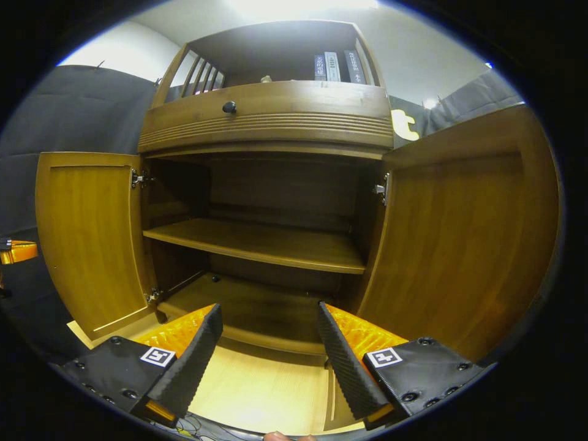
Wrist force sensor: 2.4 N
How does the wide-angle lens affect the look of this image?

Curved distortion with dark corners

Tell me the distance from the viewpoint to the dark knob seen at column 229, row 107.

~281 mm

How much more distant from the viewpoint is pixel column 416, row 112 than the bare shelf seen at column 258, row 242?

~427 mm

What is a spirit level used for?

A spirit level is used to check whether a surface is perfectly horizontal or vertical.

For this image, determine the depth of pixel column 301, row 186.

~670 mm

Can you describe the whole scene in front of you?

A brown wooden cabinet stands with both of its doors swung open, showing empty shelves inside. Above the doors is a drawer with a dark knob, and a few books stand in the open space at the top. Two gripper fingers with orange and black parts reach in from the bottom, and dark fabric hangs in the background.

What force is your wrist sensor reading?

My wrist force sensor reads 2.4 N.

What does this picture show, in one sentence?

It shows a wooden cabinet with its two doors open and empty shelves inside, seen past a pair of black and orange gripper fingers.

